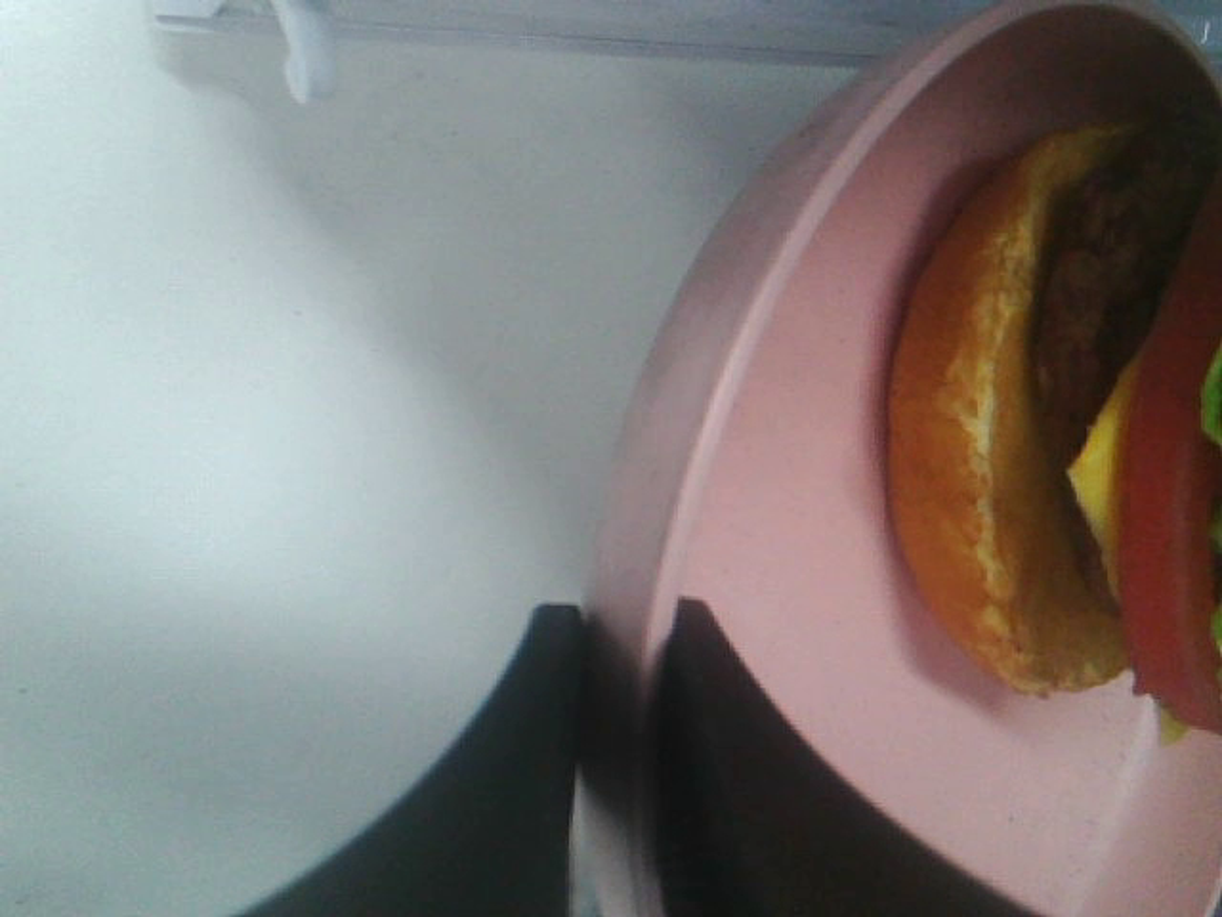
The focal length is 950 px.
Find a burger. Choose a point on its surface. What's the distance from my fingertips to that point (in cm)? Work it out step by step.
Where the fingertips would meet: pixel (613, 671), depth: about 12.0 cm
Burger: pixel (993, 480), depth: about 15.0 cm
Forward = object depth - fingertip depth = 15.0 - 12.0 = 3.0 cm
Right of the fingertips: about 6.0 cm
Down from the fingertips: about -2.2 cm
Total distance = sqrt(forward^2 + right^2 + down^2) = sqrt(3.0^2 + 6.0^2 + (-2.2)^2) = 7.1 cm
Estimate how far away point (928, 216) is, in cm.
16.6
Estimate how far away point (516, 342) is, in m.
0.26
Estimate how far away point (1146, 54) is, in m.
0.16
